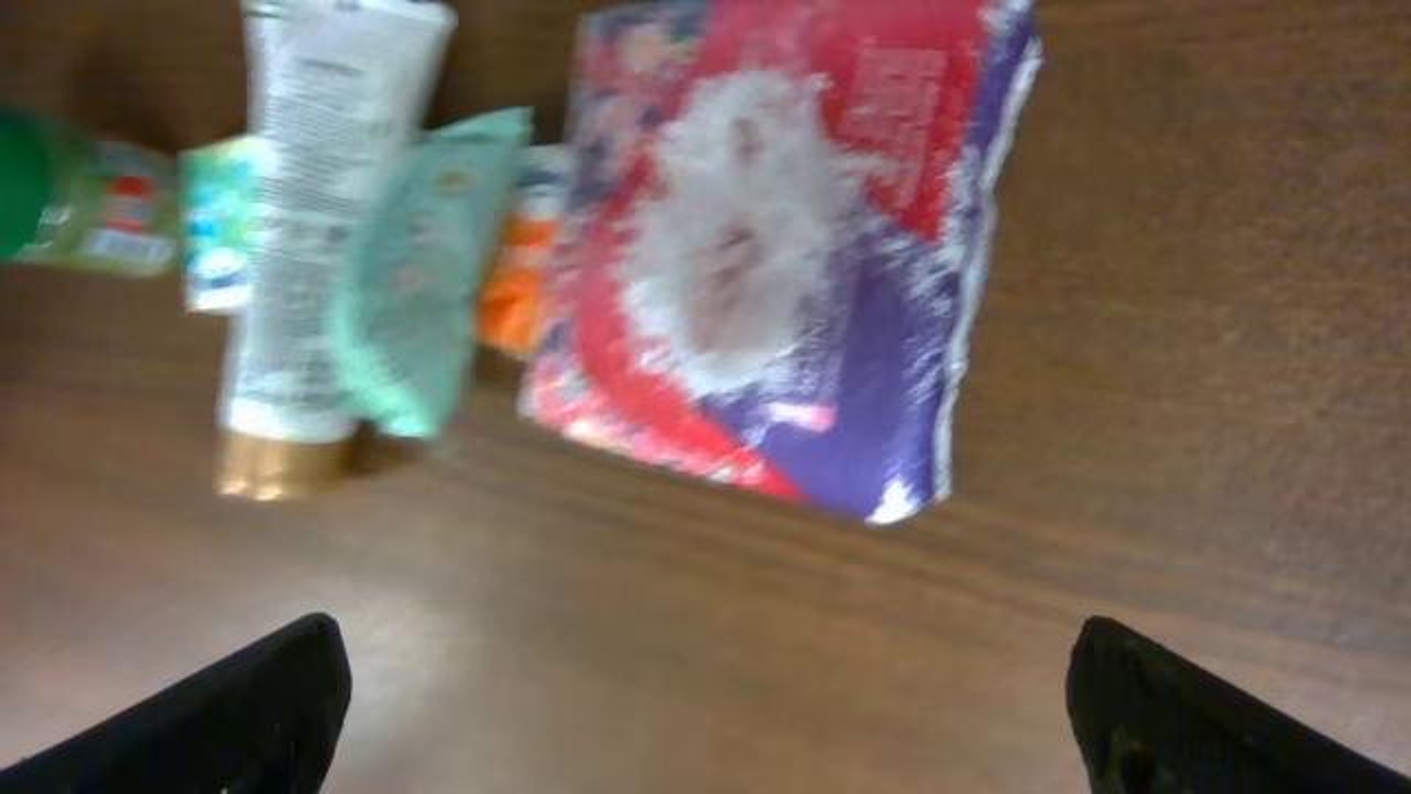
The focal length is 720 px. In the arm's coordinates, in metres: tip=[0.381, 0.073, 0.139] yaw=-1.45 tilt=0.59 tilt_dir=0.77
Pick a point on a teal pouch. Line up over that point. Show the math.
Teal pouch: pixel (428, 234)
Going straight down, the gripper lands at: (873, 514)
Offset right in the image ≈ -0.145 m
Offset up in the image ≈ 0.094 m
Image right, in the arm's axes = (cos(yaw), sin(yaw)) = (cos(-1.45), sin(-1.45)) = (0.121, -0.993)
Image up, in the arm's axes = (-sin(yaw), cos(yaw)) = (0.993, 0.121)
Move = offset right · image right + offset up · image up = -0.145 · (0.121, -0.993) + 0.094 · (0.993, 0.121) = (0.076, 0.155) m
Target = tip + move = (0.381, 0.073) + (0.076, 0.155) = (0.457, 0.228) m
Distance to move = √(0.076² + 0.155²) = 0.173 m
Lined up before the move (within 0.02 m)? 0.173 ≥ 0.02, so no
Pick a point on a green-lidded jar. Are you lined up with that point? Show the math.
Green-lidded jar: pixel (91, 201)
Going straight down, the gripper lands at: (873, 514)
Offset right in the image ≈ -0.342 m
Offset up in the image ≈ 0.127 m
Image right, in the arm's axes = (cos(yaw), sin(yaw)) = (cos(-1.45), sin(-1.45)) = (0.121, -0.993)
Image up, in the arm's axes = (-sin(yaw), cos(yaw)) = (0.993, 0.121)
Move = offset right · image right + offset up · image up = -0.342 · (0.121, -0.993) + 0.127 · (0.993, 0.121) = (0.085, 0.355) m
Target = tip + move = (0.381, 0.073) + (0.085, 0.355) = (0.466, 0.428) m
Distance to move = √(0.085² + 0.355²) = 0.365 m
Lined up (within 0.02 m)? 0.365 ≥ 0.02, so no
